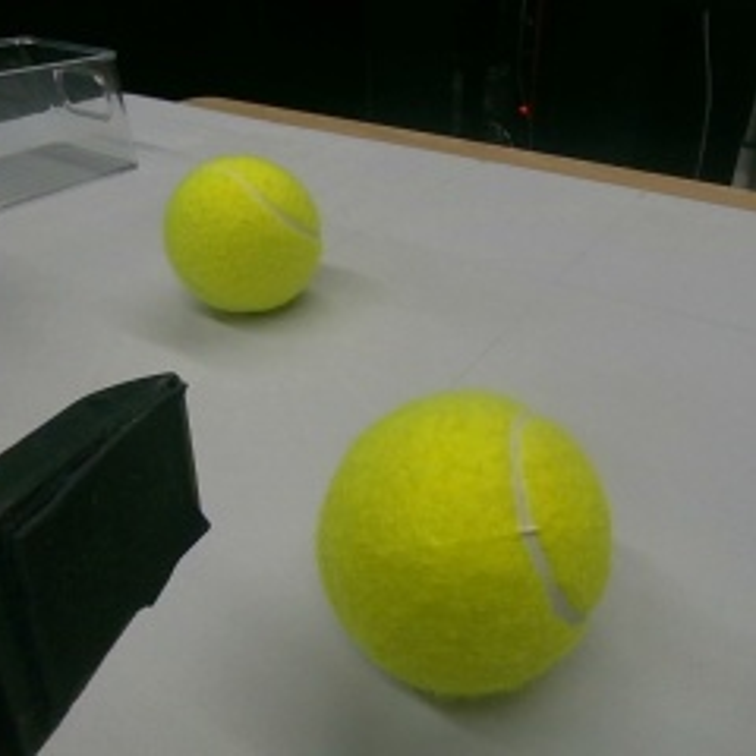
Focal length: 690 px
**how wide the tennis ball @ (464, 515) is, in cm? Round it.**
6 cm

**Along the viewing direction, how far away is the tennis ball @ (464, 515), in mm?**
127 mm

